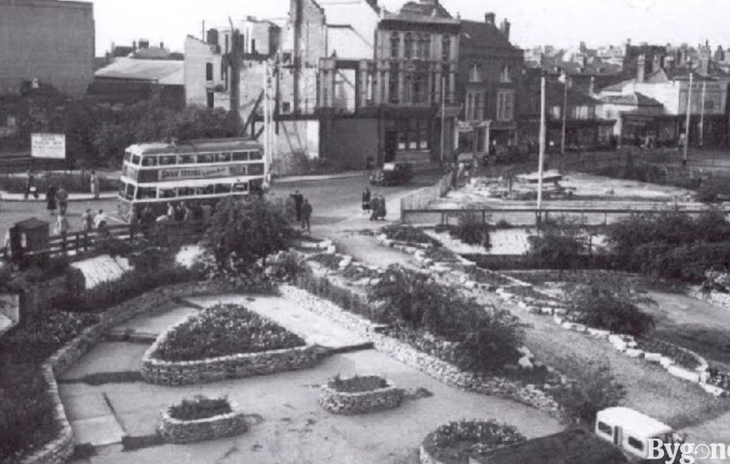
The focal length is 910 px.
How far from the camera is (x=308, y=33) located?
67.8 meters

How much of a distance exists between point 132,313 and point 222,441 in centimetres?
1069

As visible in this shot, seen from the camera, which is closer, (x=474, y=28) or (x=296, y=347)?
(x=296, y=347)

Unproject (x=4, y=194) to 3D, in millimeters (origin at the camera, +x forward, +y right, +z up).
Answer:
(46226, -18327, 1895)

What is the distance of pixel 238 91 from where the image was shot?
219 feet

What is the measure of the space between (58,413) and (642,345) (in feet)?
49.8

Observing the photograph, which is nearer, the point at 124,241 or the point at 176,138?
the point at 124,241

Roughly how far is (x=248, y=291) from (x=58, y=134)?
96.3ft

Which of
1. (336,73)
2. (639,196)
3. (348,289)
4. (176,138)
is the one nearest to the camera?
(348,289)

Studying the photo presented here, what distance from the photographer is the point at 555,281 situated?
3583 centimetres

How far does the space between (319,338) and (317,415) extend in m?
5.82

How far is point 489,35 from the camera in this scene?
7851 centimetres

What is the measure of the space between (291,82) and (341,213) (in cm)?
2215

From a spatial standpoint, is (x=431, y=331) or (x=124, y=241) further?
(x=124, y=241)

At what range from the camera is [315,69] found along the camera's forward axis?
6377 centimetres

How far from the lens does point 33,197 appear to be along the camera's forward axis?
151ft

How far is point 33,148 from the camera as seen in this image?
52200mm

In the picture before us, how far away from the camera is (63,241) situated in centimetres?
3016

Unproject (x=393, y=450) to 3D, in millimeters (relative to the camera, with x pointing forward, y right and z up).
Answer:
(18792, 583, -4538)

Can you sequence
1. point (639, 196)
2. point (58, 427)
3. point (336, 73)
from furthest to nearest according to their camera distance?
point (336, 73)
point (639, 196)
point (58, 427)

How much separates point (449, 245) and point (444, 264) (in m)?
5.54

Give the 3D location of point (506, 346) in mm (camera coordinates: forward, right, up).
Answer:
(22293, 3479, -2824)

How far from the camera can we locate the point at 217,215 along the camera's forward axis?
3253 centimetres
